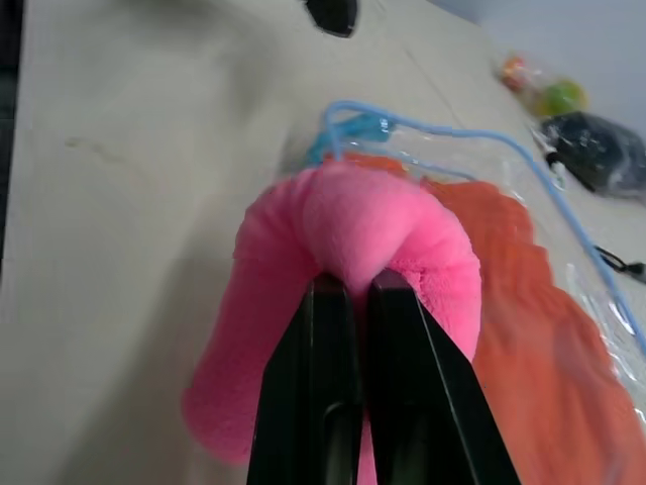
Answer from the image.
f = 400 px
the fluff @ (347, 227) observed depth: 8cm
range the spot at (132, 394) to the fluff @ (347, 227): 10cm
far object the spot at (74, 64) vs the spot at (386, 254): the spot at (74, 64)
